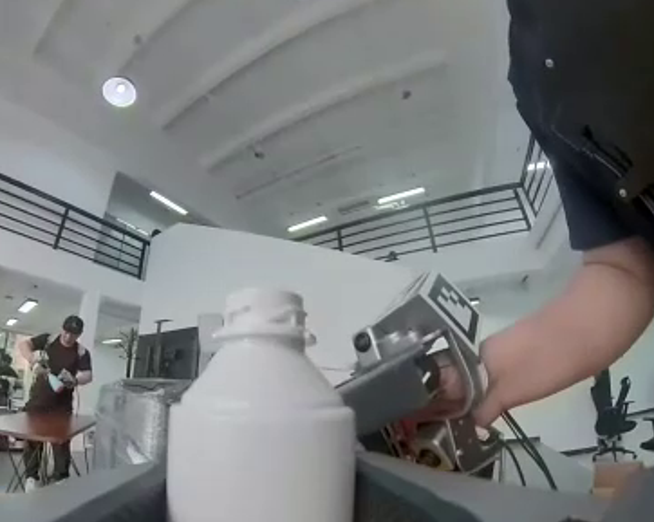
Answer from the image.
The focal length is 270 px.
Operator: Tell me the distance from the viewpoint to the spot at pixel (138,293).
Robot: Approximately 5134 mm.
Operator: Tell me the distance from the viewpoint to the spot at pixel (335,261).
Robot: Approximately 3751 mm.
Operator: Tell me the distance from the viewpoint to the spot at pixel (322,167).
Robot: Approximately 8781 mm.
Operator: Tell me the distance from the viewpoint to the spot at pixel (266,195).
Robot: Approximately 9602 mm.
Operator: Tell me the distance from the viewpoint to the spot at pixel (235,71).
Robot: Approximately 5740 mm.
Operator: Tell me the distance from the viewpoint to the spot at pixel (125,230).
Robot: Approximately 5381 mm.
